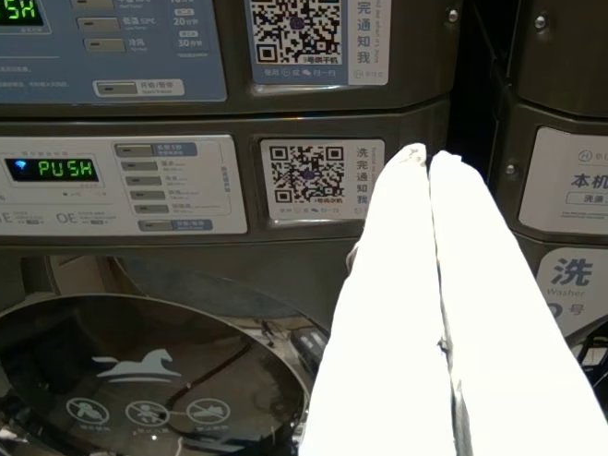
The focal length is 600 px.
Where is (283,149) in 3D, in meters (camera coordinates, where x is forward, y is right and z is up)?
(0.491, -0.015, 0.063)

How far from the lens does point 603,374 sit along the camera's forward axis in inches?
26.28

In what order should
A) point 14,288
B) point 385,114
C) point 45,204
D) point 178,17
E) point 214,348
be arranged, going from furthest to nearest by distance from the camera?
point 214,348 > point 14,288 > point 45,204 > point 385,114 > point 178,17

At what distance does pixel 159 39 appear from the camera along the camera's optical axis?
425 mm

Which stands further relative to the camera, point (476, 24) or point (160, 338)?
point (160, 338)

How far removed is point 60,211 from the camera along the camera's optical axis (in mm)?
541

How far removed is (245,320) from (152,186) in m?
0.195

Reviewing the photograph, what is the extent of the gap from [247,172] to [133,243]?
133 millimetres

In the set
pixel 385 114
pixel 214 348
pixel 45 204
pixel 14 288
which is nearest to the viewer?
pixel 385 114

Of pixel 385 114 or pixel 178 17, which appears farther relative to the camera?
pixel 385 114

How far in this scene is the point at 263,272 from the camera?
1.927 feet

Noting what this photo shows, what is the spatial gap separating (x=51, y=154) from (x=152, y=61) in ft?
0.414

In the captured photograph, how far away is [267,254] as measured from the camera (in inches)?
22.45

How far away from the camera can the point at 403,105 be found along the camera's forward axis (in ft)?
1.516

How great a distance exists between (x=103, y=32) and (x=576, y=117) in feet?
1.143

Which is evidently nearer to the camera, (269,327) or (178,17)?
(178,17)

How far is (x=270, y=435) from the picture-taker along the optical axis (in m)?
0.811

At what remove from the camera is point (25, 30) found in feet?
1.405

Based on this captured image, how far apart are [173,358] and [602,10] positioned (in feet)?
1.831

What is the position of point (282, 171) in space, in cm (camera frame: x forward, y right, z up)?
(50.8, -1.6, 4.7)

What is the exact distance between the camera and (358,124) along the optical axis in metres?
0.473

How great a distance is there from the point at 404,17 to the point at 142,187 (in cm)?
25.2

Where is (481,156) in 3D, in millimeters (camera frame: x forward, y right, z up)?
(553, 165, 67)
